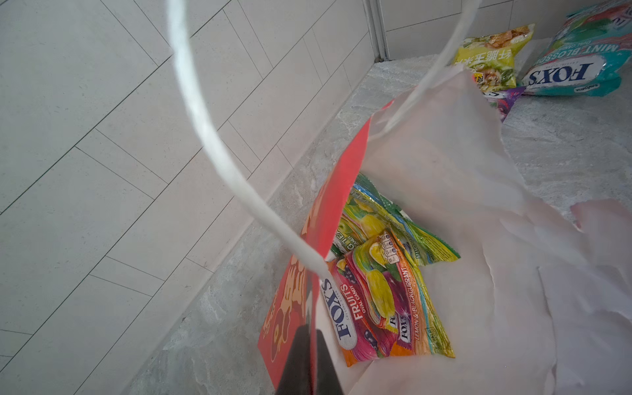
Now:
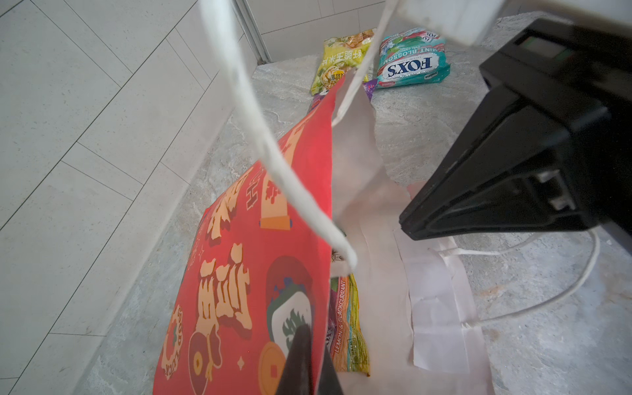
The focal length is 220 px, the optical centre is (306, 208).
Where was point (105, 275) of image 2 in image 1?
[223, 226]
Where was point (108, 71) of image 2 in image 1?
[257, 65]
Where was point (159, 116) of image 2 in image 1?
[283, 105]
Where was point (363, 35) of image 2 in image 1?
[513, 32]
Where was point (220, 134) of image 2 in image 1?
[327, 127]
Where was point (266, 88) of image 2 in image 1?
[379, 86]
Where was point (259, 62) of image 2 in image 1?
[376, 60]
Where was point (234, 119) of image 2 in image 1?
[342, 115]
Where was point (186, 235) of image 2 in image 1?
[285, 211]
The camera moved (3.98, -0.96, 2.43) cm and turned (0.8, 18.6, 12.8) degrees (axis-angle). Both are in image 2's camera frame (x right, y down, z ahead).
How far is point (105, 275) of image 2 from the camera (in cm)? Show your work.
Match in image 1: (223, 226)
Lens distortion: small
Without the rotation = (223, 226) rotated by (-0.8, -18.6, -12.8) degrees = (135, 264)
Parallax in x = 135 - 105 = 30 px
Pixels from centre = 135 - 306 = -171 px
Depth = (focal length * move right - pixels from centre * move ahead) / parallax = (220 * 3.98 - (-171) * 2.43) / 30 = (875.6 - (-415.53)) / 30 = 1291.13 / 30 = 43.0 cm
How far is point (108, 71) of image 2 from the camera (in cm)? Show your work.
Match in image 1: (257, 65)
Lens distortion: small, but non-square pixels can throw off triangulation
Depth by eye: about 40.4 cm
